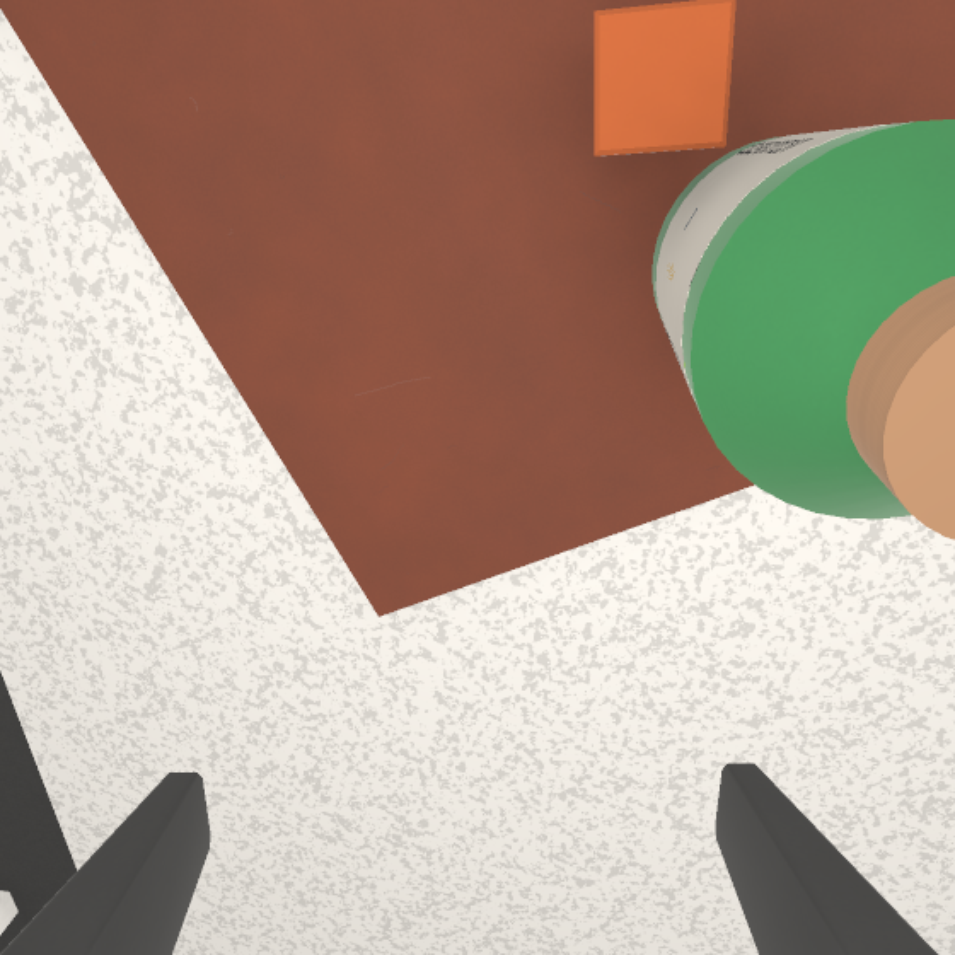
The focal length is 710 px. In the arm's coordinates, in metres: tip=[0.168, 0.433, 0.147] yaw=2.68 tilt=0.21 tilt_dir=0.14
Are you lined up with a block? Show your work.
Block: at (662, 77)
Going straight down, the gripper lands at: (524, 510)
Error right in the image ≈ 0.028 m
Error up in the image ≈ 0.120 m
Image right, in the arm's axes = (cos(yaw), sin(yaw)) = (cos(2.68), sin(2.68)) = (-0.895, 0.445)
Image up, in the arm's axes = (-sin(yaw), cos(yaw)) = (-0.445, -0.895)
Move = error right × image right + error up × image up = 0.028 × (-0.895, 0.445) + 0.120 × (-0.445, -0.895) = (-0.078, -0.095) m
Target = tip + move = (0.168, 0.433) + (-0.078, -0.095) = (0.090, 0.338) m
Distance to move = √((-0.078)² + (-0.095)²) = 0.123 m
Lined up (within 0.02 m)? 0.123 ≥ 0.02, so no
